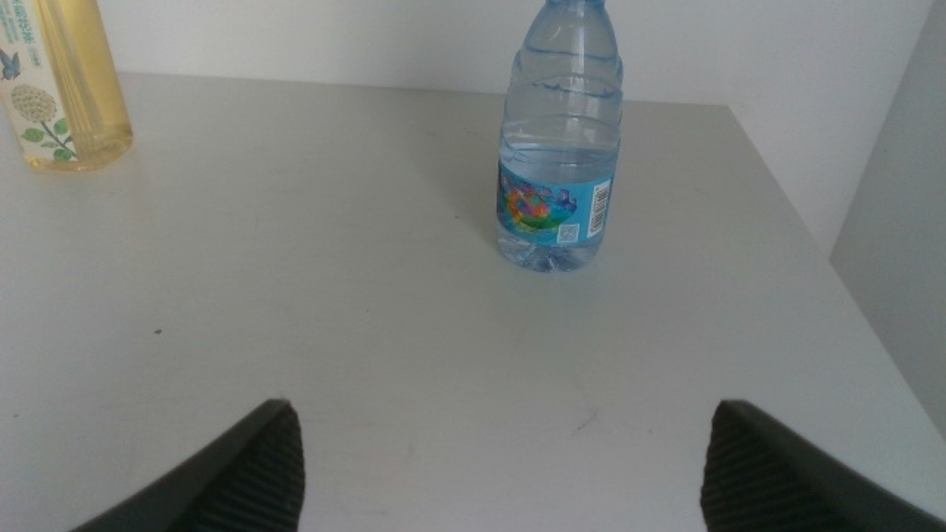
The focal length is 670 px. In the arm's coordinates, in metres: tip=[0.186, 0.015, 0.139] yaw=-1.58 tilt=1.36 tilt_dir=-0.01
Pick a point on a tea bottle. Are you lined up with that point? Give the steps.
Tea bottle: at (61, 82)
Spot straight below the gripper: below the image
Error right in the image ≈ -0.270 m
Error up in the image ≈ 0.338 m
Image right, in the arm's axes = (cos(yaw), sin(yaw)) = (cos(-1.58), sin(-1.58)) = (-0.009, -1.000)
Image up, in the arm's axes = (-sin(yaw), cos(yaw)) = (1.000, -0.009)
Move = error right × image right + error up × image up = -0.270 × (-0.009, -1.000) + 0.338 × (1.000, -0.009) = (0.340, 0.267) m
Goal = tip + move = (0.186, 0.015) + (0.340, 0.267) = (0.526, 0.282) m
Length of the move = √(0.340² + 0.267²) = 0.432 m
Lined up (within 0.02 m)? 0.432 ≥ 0.02, so no
